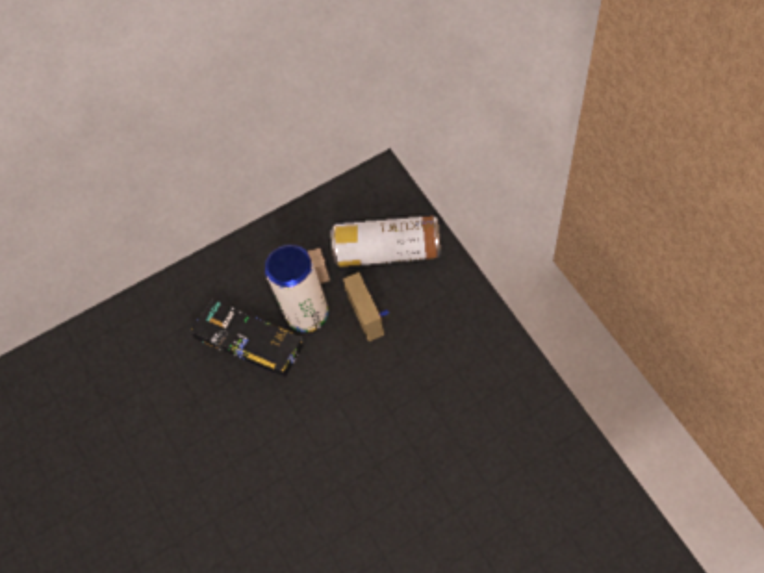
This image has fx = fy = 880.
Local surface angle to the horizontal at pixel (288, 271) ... 2 deg
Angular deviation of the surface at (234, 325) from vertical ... 90 deg
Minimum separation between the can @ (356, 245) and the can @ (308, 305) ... 4.2cm
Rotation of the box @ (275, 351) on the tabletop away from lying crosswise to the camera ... 26 deg
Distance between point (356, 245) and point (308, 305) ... 10.8cm
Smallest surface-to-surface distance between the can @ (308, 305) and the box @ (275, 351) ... 1.1cm
